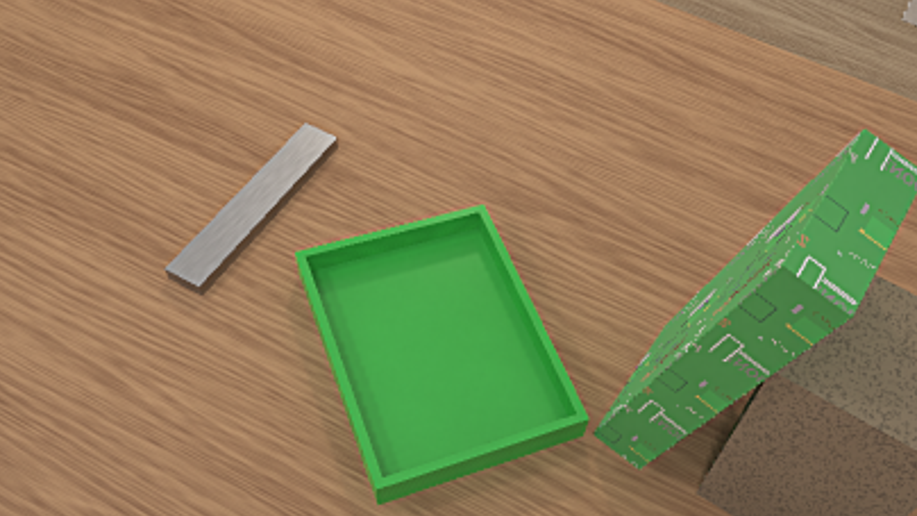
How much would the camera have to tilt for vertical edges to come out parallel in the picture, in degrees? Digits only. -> 53
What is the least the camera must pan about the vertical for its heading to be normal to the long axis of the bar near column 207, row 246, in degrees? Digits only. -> 60
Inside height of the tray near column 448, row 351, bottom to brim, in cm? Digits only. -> 1.6
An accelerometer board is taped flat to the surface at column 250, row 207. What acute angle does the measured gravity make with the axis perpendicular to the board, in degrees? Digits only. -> 1
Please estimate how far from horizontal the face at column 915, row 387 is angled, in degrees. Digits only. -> 0
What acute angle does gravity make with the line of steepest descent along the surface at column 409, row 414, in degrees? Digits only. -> 90
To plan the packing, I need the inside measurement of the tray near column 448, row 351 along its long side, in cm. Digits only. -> 14.7
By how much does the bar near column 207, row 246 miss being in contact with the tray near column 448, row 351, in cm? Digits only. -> 3.7
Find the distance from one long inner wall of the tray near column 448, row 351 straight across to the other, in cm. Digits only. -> 10.8
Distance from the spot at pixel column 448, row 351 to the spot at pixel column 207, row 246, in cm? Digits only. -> 15.8
